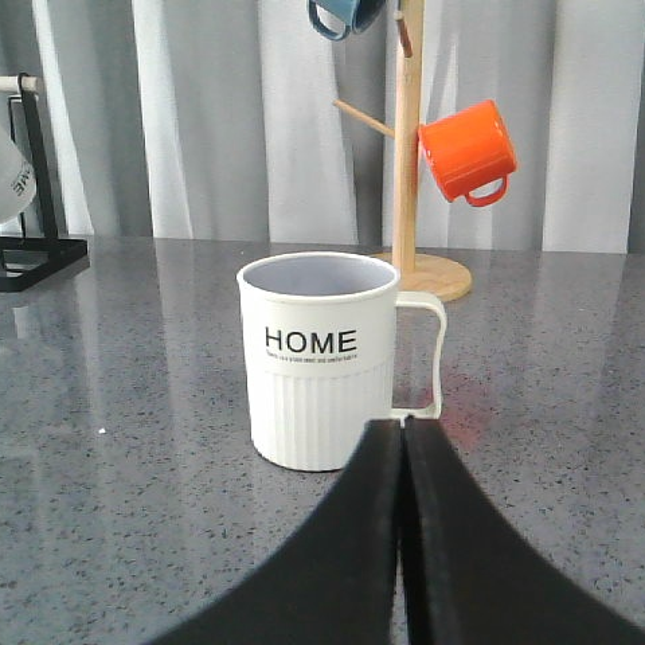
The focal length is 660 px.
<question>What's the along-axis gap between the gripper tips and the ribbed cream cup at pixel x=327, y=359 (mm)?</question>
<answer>184</answer>
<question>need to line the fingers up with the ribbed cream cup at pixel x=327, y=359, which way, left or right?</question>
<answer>left</answer>
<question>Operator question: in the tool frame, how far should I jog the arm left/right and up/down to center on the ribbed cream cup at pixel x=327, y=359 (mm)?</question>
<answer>39 to the left, then 61 down</answer>
